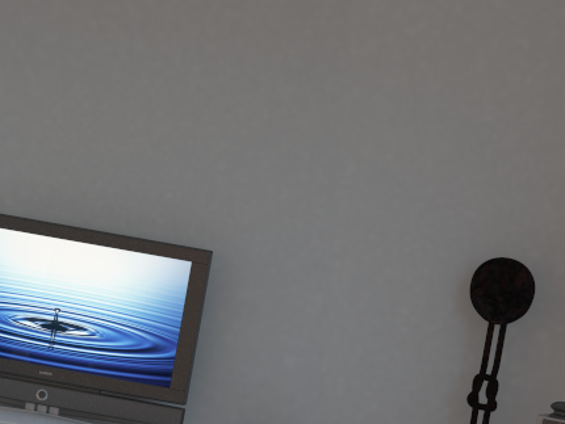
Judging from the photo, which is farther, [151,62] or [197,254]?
[151,62]

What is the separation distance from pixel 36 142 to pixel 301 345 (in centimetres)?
167

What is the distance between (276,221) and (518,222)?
1.20 m

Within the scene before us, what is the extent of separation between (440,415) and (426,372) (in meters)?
0.23

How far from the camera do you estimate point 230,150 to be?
592cm

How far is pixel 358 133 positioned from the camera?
584cm

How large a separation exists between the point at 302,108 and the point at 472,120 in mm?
844

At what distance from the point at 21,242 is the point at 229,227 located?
99cm

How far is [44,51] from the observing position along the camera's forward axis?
240 inches

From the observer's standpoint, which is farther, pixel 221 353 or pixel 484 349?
pixel 221 353

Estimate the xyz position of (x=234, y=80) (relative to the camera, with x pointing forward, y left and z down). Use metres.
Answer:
(5.95, 0.23, -0.65)

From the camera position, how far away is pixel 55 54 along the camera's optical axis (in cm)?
609

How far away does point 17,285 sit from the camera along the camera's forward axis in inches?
227

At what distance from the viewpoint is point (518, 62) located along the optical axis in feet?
18.9

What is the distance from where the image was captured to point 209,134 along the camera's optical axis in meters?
5.95

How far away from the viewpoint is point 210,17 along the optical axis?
6.00m

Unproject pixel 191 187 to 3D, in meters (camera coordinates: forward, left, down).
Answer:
(5.93, 0.45, -0.12)

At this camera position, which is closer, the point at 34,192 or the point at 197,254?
the point at 197,254

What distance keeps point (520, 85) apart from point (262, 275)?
62.6 inches

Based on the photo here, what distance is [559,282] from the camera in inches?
222

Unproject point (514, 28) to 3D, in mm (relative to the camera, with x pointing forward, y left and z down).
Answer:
(5783, -1147, -909)
